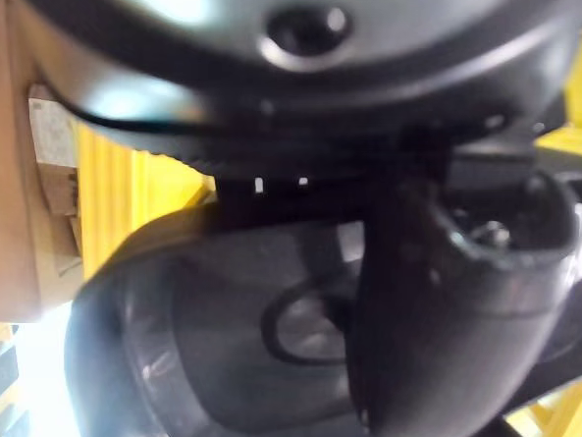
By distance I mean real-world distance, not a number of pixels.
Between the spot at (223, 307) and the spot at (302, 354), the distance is thirty-one millimetres.
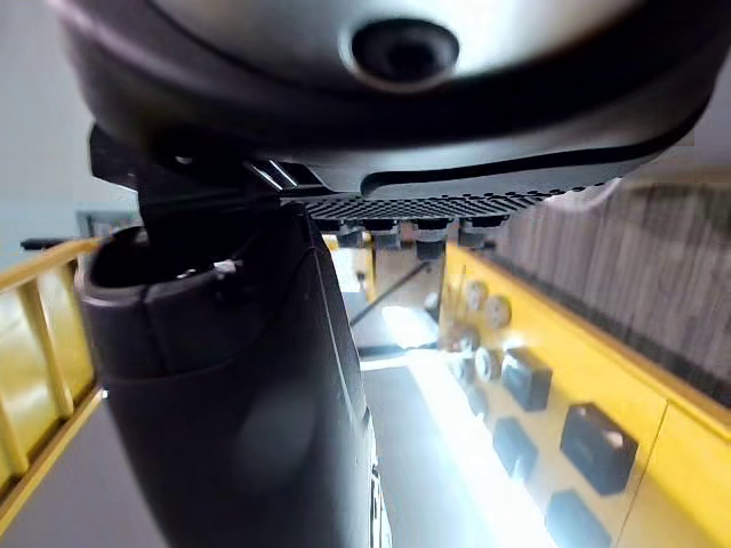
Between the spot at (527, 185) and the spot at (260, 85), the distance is fifty-three millimetres.
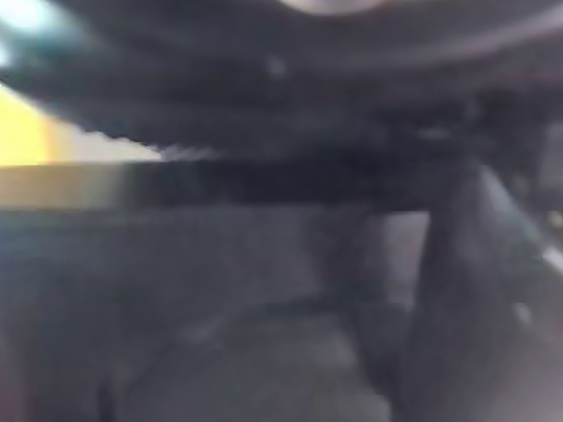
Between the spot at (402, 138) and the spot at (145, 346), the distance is fifty-eight millimetres.
